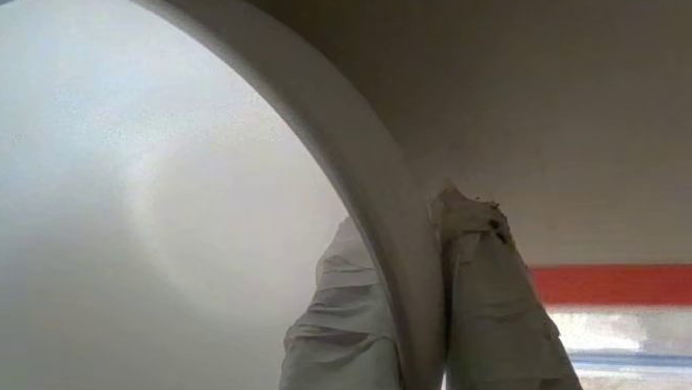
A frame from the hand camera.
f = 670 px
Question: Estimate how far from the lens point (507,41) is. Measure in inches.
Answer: about 6.2 in

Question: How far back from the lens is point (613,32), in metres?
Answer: about 0.148 m

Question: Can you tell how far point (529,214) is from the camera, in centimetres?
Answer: about 15.5 cm

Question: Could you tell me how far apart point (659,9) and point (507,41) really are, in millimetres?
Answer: about 32 mm

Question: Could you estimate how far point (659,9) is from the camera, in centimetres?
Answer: about 14.5 cm

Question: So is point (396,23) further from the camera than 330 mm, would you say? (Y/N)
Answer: N

